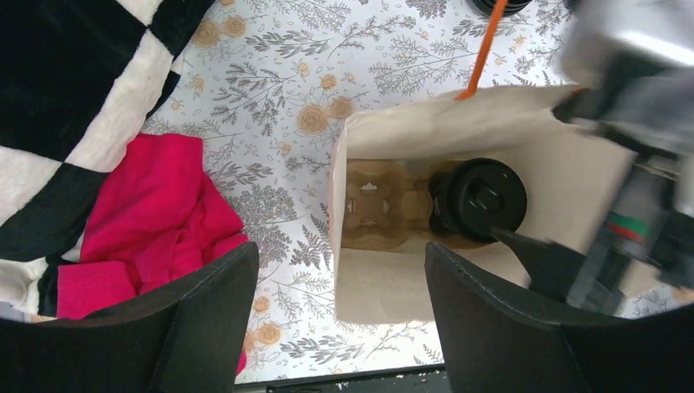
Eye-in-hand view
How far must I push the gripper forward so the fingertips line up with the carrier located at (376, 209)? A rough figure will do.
It's 21 cm.

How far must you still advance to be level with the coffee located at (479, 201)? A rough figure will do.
Approximately 14 cm.

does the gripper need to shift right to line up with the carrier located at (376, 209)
Yes.

